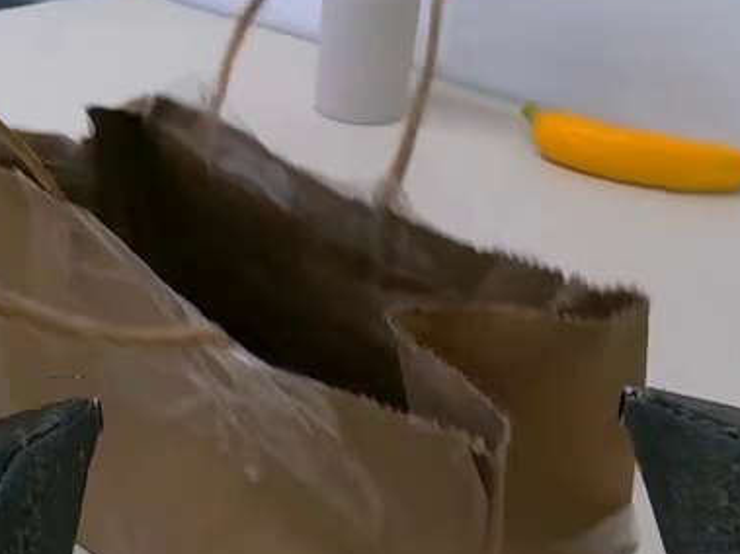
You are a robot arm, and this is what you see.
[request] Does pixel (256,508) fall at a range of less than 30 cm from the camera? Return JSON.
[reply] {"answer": true}
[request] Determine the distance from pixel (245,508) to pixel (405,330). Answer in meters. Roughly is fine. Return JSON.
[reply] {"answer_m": 0.06}
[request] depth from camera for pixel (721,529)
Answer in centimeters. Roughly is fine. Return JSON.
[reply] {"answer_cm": 8}
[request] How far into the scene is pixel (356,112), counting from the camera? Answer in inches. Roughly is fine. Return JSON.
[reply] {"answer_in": 25}
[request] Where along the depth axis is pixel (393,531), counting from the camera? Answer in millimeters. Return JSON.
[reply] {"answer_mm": 147}
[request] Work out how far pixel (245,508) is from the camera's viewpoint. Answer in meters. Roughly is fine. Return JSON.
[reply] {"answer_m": 0.18}
